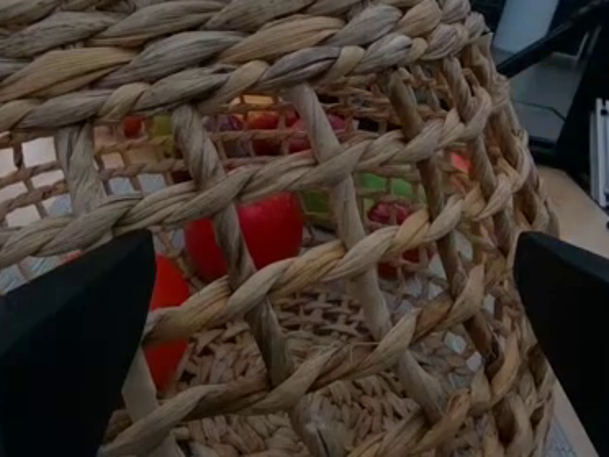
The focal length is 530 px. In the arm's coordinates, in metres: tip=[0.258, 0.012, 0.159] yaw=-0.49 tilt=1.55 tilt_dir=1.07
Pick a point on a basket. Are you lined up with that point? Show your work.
Basket: pixel (17, 122)
Spot straight below the gripper: (344, 260)
Gap right in the picture ≈ -0.072 m
Gap up in the picture ≈ 0.009 m
Picture right, in the arm's axes = (cos(yaw), sin(yaw)) = (cos(-0.49), sin(-0.49)) = (0.882, -0.471)
Picture up, in the arm's axes = (-sin(yaw), cos(yaw)) = (0.471, 0.882)
Move = gap right * picture right + gap up * picture up = -0.072 * (0.882, -0.471) + 0.009 * (0.471, 0.882) = (-0.059, 0.042) m
Goal = tip + move = (0.258, 0.012) + (-0.059, 0.042) = (0.199, 0.054) m
Distance to move = sqrt((-0.059)^2 + 0.042^2) = 0.072 m
Lined up (within 0.02 m)? 0.072 >= 0.02, so no
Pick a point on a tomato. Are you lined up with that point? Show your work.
Tomato: pixel (270, 217)
Spot straight below the gripper: (344, 260)
Gap right in the picture ≈ -0.007 m
Gap up in the picture ≈ 0.219 m
Picture right, in the arm's axes = (cos(yaw), sin(yaw)) = (cos(-0.49), sin(-0.49)) = (0.882, -0.471)
Picture up, in the arm's axes = (-sin(yaw), cos(yaw)) = (0.471, 0.882)
Move = gap right * picture right + gap up * picture up = -0.007 * (0.882, -0.471) + 0.219 * (0.471, 0.882) = (0.097, 0.196) m
Goal = tip + move = (0.258, 0.012) + (0.097, 0.196) = (0.355, 0.208) m
Distance to move = sqrt(0.097^2 + 0.196^2) = 0.219 m
Lined up (within 0.02 m)? 0.219 >= 0.02, so no
